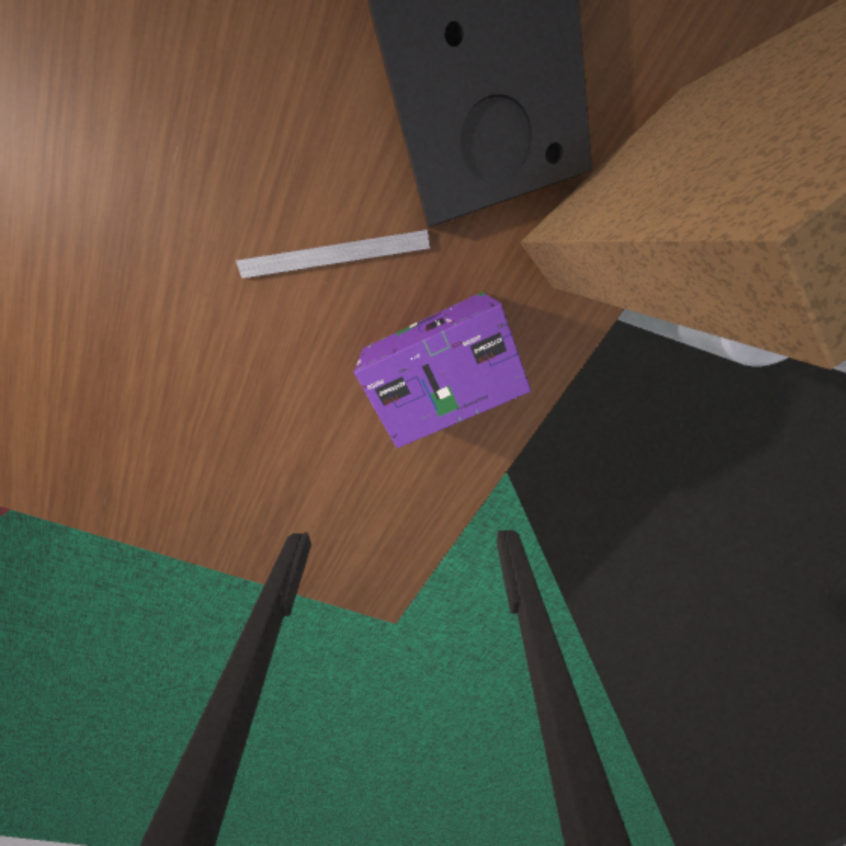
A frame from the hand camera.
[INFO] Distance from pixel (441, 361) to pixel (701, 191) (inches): 6 inches
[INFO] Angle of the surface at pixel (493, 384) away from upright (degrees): 90°
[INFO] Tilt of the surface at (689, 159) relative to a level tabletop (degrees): 90°
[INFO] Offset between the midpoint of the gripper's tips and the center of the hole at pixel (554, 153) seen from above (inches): 7 inches
